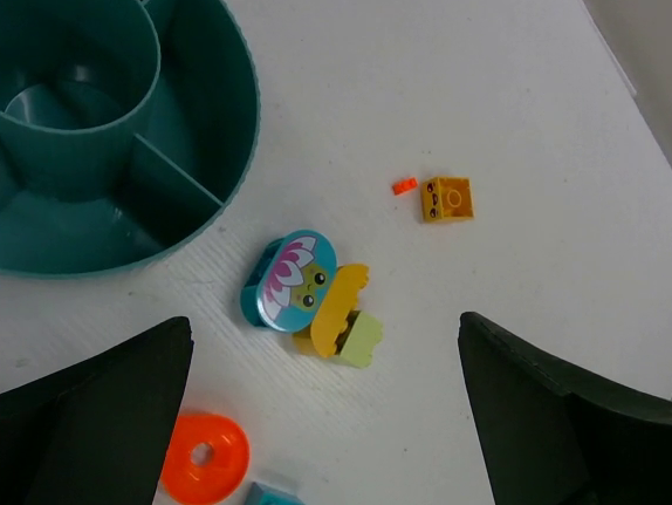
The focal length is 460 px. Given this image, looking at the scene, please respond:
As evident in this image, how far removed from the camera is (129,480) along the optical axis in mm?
104

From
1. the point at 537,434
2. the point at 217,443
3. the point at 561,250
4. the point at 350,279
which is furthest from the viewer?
the point at 561,250

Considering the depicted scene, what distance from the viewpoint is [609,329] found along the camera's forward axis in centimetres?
44.3

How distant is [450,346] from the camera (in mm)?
350

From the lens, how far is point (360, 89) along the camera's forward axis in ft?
1.121

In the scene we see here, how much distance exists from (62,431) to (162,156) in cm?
11.8

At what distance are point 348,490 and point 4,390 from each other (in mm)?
205

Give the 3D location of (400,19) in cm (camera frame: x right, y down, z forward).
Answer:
(5.2, -18.5, 36.8)

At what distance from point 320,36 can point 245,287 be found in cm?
18.7

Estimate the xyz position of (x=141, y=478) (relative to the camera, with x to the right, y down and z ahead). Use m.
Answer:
(-0.047, 0.054, 0.109)

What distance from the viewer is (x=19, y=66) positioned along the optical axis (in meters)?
0.207

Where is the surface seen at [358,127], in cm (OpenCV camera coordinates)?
(1.7, -9.1, 33.7)

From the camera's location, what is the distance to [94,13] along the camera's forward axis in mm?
172

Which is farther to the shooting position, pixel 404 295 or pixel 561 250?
pixel 561 250

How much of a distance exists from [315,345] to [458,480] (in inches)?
6.75

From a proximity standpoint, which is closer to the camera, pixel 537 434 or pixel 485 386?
pixel 537 434

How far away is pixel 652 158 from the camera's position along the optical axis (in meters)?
0.514

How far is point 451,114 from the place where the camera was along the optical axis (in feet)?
1.248

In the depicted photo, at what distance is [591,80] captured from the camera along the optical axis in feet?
1.570

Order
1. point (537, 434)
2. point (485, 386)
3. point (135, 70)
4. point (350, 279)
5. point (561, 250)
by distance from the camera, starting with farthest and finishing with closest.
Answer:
point (561, 250) > point (350, 279) > point (135, 70) > point (485, 386) > point (537, 434)

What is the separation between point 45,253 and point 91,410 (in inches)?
6.71

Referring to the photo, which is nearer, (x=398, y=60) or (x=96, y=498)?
(x=96, y=498)

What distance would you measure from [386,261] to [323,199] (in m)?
0.064
